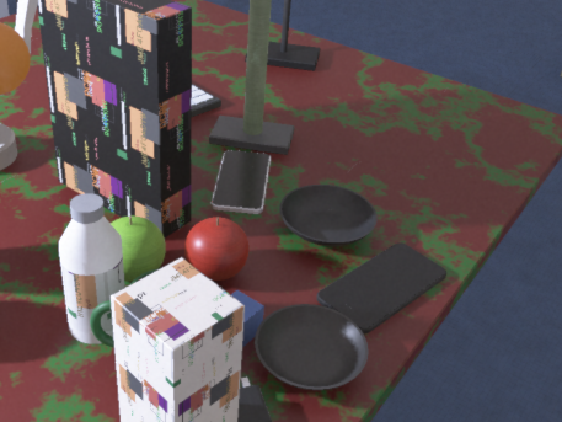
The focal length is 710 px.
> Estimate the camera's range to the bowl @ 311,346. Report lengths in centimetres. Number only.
73.5
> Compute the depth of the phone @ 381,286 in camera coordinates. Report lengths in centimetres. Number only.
81.3
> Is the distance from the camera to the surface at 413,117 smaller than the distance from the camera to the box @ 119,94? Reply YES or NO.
NO.
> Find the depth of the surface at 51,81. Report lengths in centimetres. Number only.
85.0
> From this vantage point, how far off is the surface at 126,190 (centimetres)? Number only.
85.7
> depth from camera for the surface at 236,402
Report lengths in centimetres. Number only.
57.2
